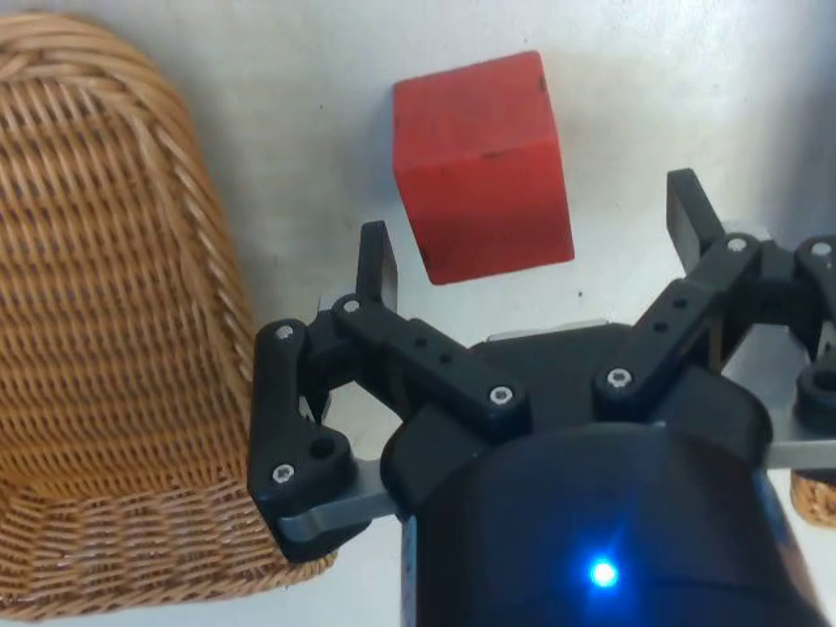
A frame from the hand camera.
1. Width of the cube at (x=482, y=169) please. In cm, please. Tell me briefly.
4.9 centimeters
